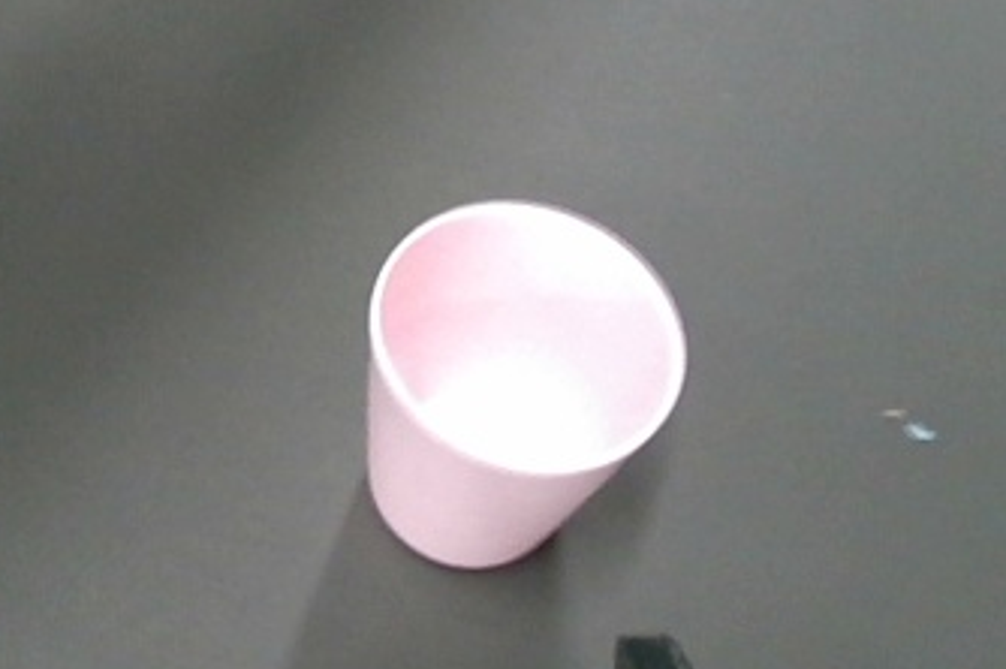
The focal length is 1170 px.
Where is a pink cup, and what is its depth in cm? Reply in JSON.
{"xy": [528, 339], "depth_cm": 32.9}
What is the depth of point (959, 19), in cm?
50.6
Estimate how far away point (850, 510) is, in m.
0.353
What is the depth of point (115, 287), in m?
0.372
